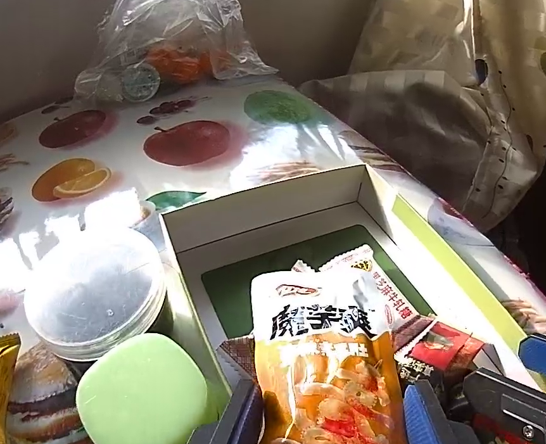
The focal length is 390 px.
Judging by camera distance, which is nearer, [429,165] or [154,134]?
[154,134]

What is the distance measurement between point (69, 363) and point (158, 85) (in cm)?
36.5

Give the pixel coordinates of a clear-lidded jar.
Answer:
[98,296]

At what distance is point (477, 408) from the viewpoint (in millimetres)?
127

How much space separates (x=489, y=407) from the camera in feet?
0.40

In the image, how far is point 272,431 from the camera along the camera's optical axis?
10.3 cm

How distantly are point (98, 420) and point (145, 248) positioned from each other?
0.08m

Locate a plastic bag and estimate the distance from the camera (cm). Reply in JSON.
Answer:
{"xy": [166, 37], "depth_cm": 39.2}

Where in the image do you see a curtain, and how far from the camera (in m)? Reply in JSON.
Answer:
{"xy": [490, 56], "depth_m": 0.477}

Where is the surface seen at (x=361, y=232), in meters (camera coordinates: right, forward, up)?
(0.062, 0.267, -0.006)

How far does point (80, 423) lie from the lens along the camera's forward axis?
0.17 meters

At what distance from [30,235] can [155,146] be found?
0.14m

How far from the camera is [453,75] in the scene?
0.57 meters

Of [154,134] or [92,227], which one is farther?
[154,134]

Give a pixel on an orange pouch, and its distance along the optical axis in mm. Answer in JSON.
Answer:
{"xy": [332, 417], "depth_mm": 102}

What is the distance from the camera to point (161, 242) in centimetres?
26.1

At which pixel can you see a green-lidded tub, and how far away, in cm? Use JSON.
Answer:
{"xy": [143, 412], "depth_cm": 11.4}

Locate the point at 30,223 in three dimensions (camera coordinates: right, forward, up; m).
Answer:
(-0.201, 0.277, 0.008)

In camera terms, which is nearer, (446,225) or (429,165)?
(446,225)

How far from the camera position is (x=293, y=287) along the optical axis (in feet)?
0.48

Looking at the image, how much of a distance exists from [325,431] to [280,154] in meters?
0.27

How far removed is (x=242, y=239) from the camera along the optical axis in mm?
257
